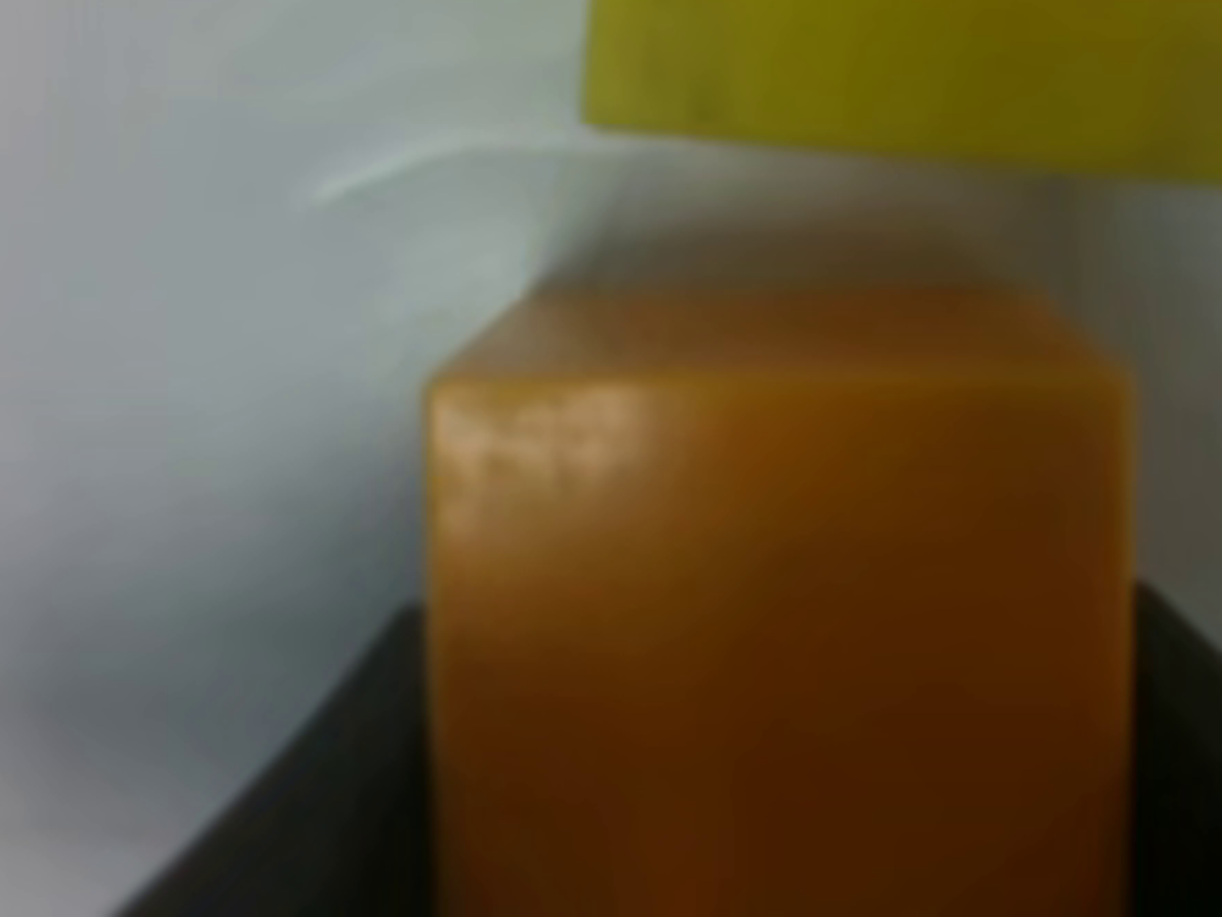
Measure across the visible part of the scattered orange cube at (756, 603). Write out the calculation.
Actual span ≈ 4.2 cm
Opposite edges: (430, 603), (1129, 603)
Span in pixels = 1129 - 430 = 699 px
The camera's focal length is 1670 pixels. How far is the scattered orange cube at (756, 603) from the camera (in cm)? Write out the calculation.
Depth = focal length * actual span / span in pixels = 1670 * 4.2 / 699 = 10.0 cm
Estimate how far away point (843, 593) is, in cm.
9.9
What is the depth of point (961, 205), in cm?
12.8
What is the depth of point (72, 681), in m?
0.136
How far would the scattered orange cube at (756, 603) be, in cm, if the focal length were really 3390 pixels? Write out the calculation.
Depth = focal length * actual span / span in pixels = 3390 * 4.2 / 699 = 20.4 cm
